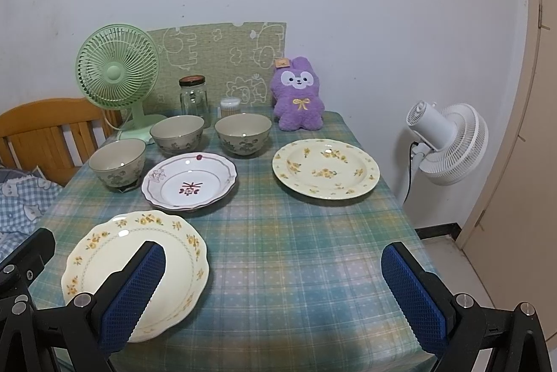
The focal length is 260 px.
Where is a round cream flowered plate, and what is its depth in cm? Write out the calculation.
Position in the image: (326, 168)
Endpoints: (273, 160), (379, 178)
Size in pixels = sqrt((379 - 273)^2 + (178 - 160)^2) = 108 px
Actual size ≈ 20.6 cm
Distance from the camera = focal length * actual size / size in pixels = 260 * 20.6 / 108 = 49.6 cm
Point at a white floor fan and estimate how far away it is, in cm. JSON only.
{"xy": [449, 144], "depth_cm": 67.8}
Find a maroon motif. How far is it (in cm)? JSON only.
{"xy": [190, 182], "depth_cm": 48.8}
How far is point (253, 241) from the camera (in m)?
0.38
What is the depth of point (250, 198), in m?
0.46
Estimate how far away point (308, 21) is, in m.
0.68
